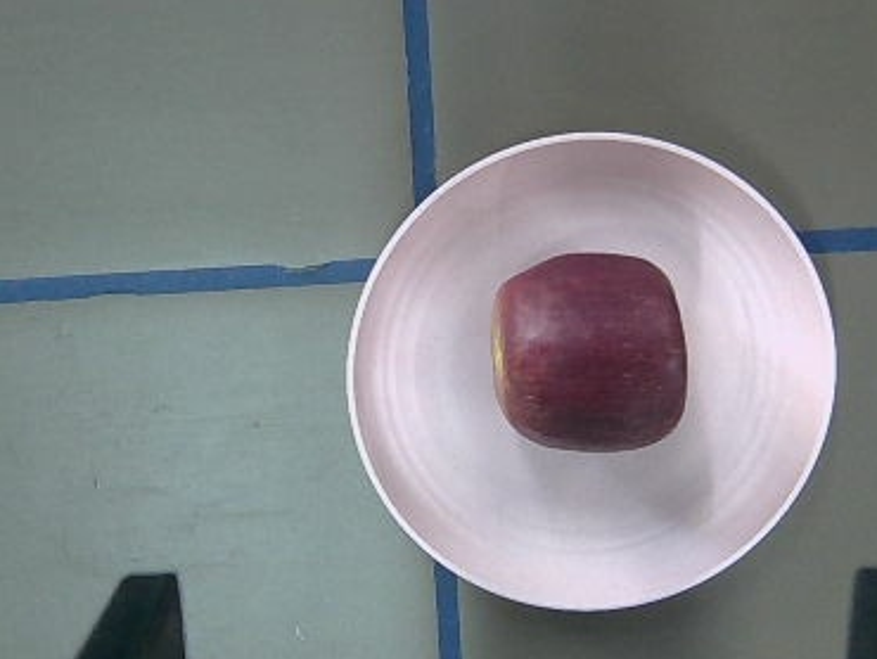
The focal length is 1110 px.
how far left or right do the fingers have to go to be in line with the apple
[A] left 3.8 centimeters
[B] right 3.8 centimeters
[B]
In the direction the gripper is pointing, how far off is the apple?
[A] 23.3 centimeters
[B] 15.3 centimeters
[A]
